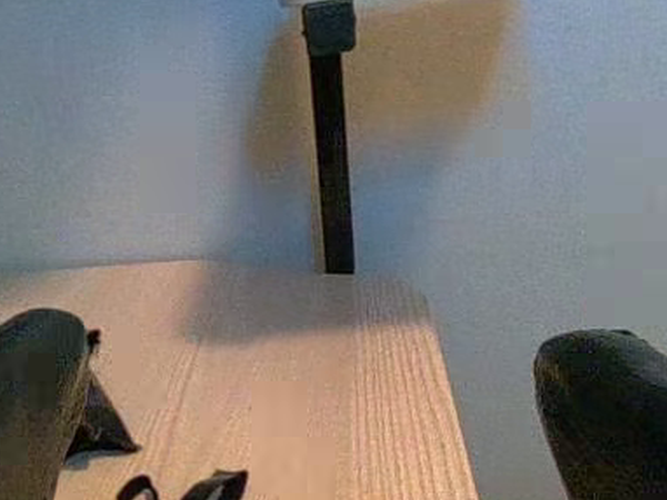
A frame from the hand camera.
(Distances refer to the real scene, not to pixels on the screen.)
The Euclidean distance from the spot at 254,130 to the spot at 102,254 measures 16 cm.
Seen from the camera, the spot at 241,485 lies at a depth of 27 cm.
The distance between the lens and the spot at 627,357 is 9 cm.
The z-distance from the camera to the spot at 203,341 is 41 cm.
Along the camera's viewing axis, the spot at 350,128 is 50 cm out.
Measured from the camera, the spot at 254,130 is 51 cm away.
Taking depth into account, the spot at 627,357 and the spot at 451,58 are 42 cm apart.
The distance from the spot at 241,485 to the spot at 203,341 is 15 cm.
